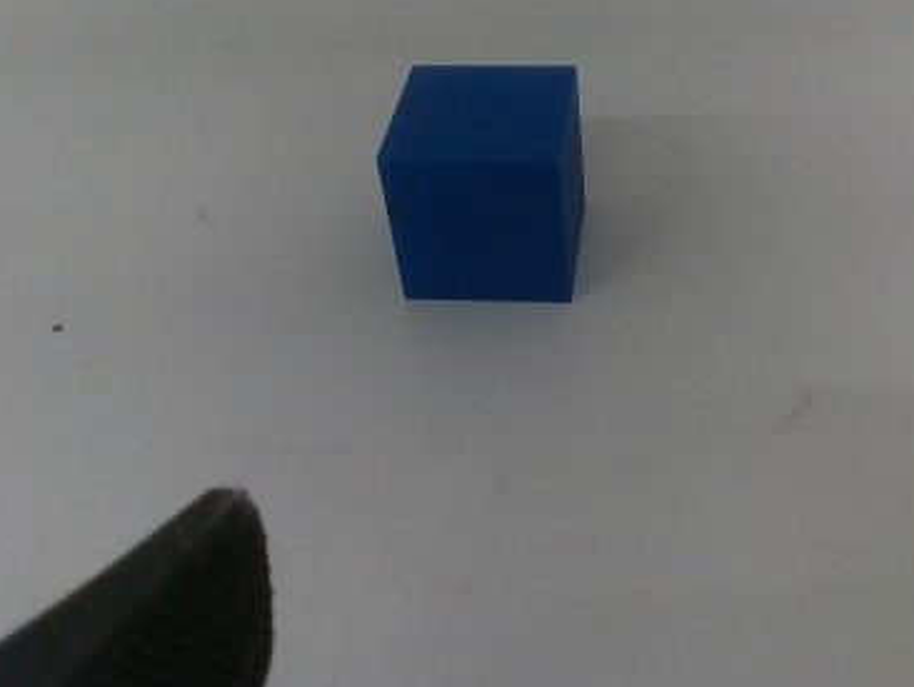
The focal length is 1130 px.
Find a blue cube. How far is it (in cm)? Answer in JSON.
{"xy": [483, 168], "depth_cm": 30.6}
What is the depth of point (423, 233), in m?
0.324
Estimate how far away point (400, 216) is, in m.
0.321
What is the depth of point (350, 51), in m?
0.466
